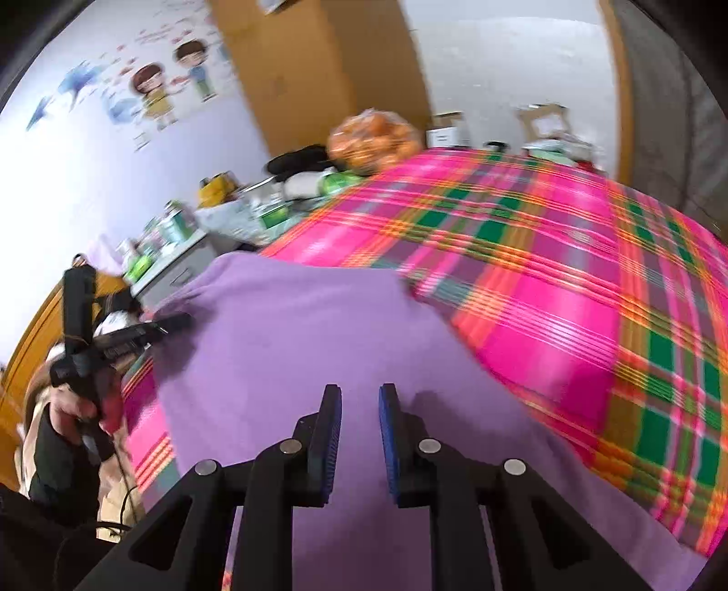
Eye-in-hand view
The estimated depth of the plaid bed at column 568, row 254 from the camera is 21 cm.
Measured from the camera, the point at column 511, row 212 is 28 cm away.
In the real scene, the plaid bed at column 568, row 254 and the point at column 195, row 231 are separated by 126 cm, point to point.
The nearer to the camera, of the point at column 514, row 472 and the point at column 373, row 325, is the point at column 514, row 472.
